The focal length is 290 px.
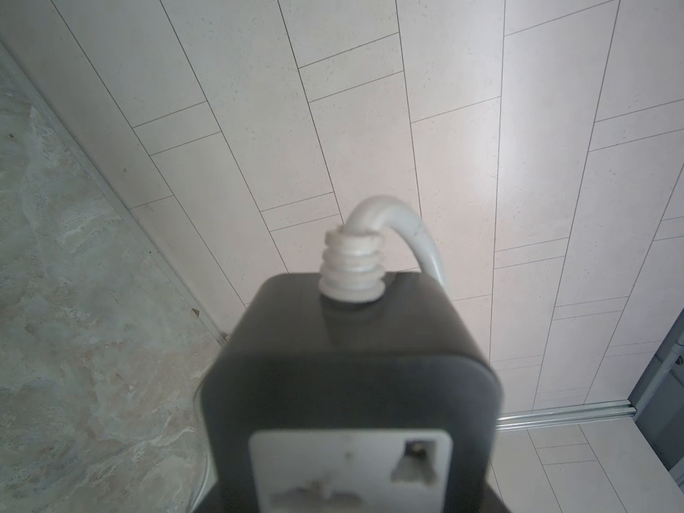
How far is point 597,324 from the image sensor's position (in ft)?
1.88

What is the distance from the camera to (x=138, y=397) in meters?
0.41

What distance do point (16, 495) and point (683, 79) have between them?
85.3 cm

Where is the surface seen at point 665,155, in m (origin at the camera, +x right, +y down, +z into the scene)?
(0.463, -0.135, 0.396)

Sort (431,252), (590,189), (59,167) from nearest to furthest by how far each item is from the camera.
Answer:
(431,252) < (59,167) < (590,189)

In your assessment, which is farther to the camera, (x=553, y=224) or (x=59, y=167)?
(x=553, y=224)

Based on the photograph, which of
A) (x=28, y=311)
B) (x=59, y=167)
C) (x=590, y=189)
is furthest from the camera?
(x=590, y=189)

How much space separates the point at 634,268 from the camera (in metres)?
0.50

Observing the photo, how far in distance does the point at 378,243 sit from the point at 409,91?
0.39 meters

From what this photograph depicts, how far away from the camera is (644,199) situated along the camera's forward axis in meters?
0.43

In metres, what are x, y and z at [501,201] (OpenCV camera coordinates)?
(0.258, -0.082, 0.455)

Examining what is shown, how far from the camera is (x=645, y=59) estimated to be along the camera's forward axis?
1.133 feet

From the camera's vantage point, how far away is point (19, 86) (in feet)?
1.19

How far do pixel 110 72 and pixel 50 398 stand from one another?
381 mm

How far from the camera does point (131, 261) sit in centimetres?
44.7

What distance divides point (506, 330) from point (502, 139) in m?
0.38

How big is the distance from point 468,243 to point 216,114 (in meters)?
0.44

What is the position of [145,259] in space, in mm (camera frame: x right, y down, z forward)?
(-314, 5, 475)

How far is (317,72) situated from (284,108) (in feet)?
0.21

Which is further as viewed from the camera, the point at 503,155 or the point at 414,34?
the point at 503,155

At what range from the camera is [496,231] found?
481 mm

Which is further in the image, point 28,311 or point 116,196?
point 116,196

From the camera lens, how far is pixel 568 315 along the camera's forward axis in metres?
0.56
